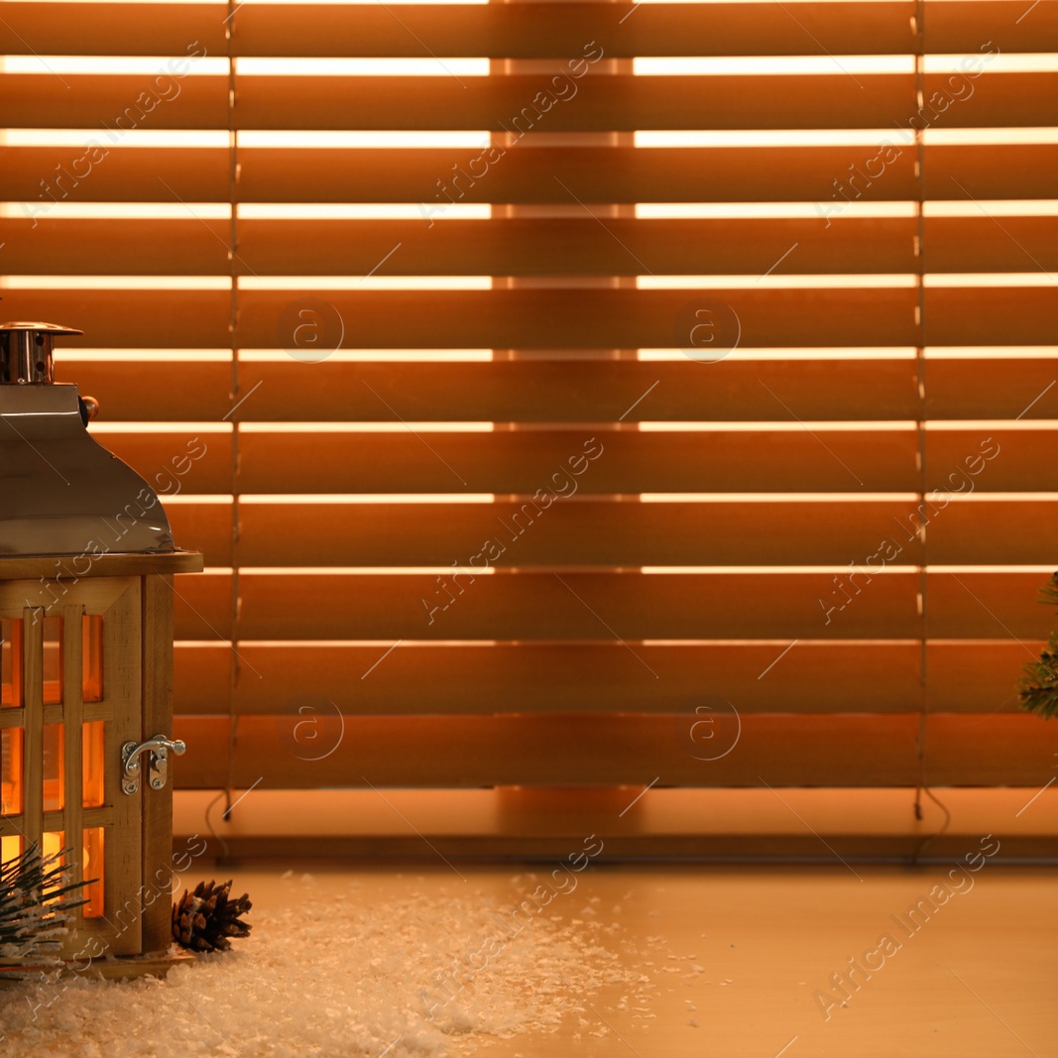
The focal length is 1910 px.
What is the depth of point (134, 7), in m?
1.16
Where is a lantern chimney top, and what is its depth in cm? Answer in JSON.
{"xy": [22, 351], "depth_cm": 91.5}
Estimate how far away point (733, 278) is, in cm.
119.2
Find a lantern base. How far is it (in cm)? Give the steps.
Position in the image: (133, 965)
Opposite edges: (68, 971), (193, 959)
Span in the image = √((193 - 68)² + (971 - 959)²) = 126 px
True span ≈ 6.1 cm
Distance = focal length × true span / span in the image = 1910 × 6.1 / 126 = 92.5 cm
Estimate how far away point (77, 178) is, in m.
1.16
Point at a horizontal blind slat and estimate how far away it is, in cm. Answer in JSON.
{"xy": [537, 103], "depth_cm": 116.7}
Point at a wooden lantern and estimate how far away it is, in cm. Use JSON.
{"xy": [33, 647], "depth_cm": 89.9}
